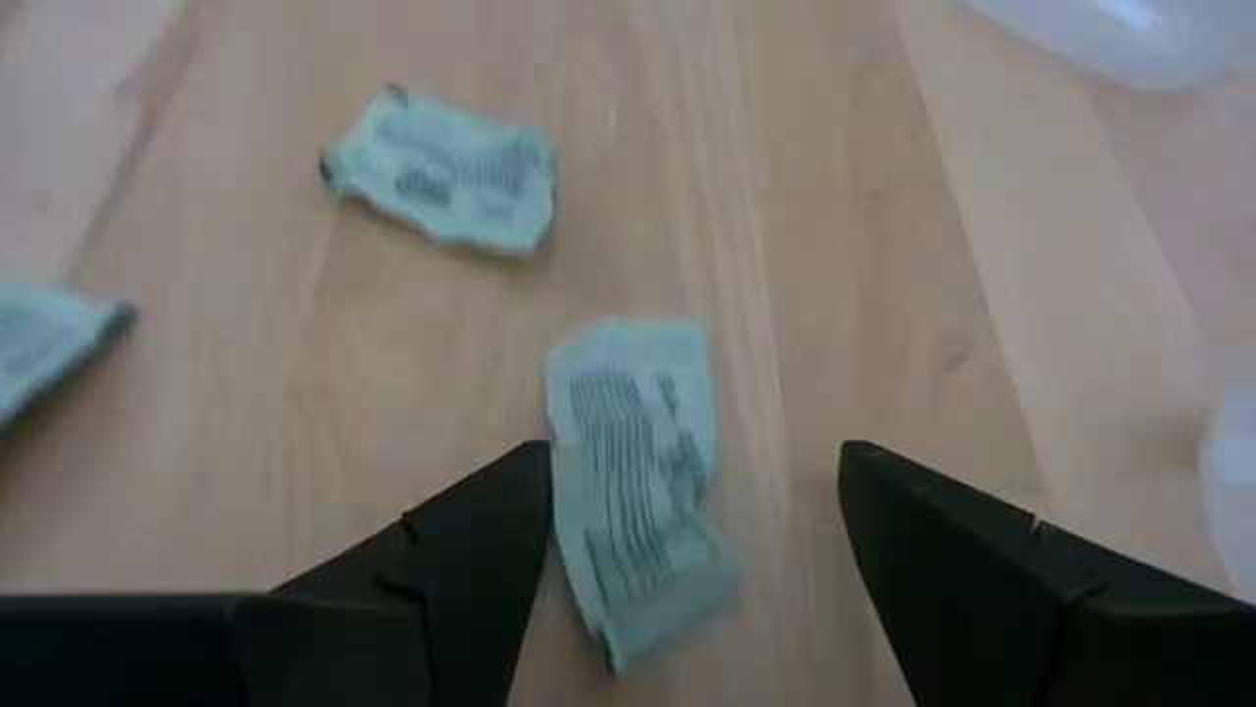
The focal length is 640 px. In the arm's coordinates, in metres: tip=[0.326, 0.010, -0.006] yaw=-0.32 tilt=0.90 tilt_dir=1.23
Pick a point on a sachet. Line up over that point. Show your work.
Sachet: at (636, 488)
Spot straight below the gripper: (688, 476)
Gap right in the picture ≈ -0.010 m
Gap up in the picture ≈ -0.002 m
Picture right, in the arm's axes = (cos(yaw), sin(yaw)) = (cos(-0.32), sin(-0.32)) = (0.949, -0.315)
Picture up, in the arm's axes = (-sin(yaw), cos(yaw)) = (0.315, 0.949)
Move = gap right × picture right + gap up × picture up = -0.010 × (0.949, -0.315) + (-0.002) × (0.315, 0.949) = (-0.010, 0.001) m
New position = tip + move = (0.326, 0.010) + (-0.010, 0.001) = (0.316, 0.011) m
Length of the move = √((-0.010)² + 0.001²) = 0.010 m
Lined up before moving (within 0.02 m)? 0.010 < 0.02, so yes
